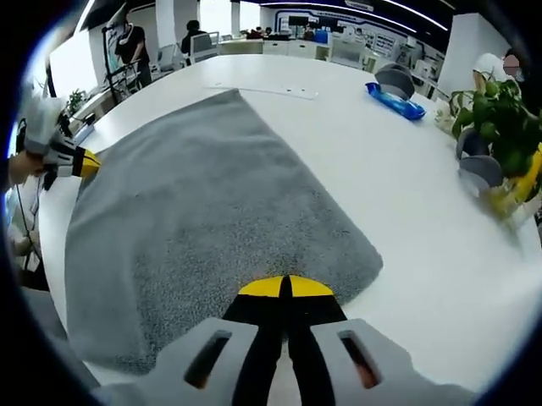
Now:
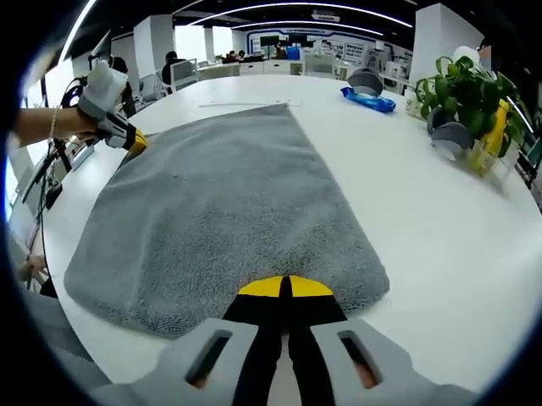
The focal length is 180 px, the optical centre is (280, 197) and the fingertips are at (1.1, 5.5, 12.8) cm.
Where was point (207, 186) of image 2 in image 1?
[172, 199]
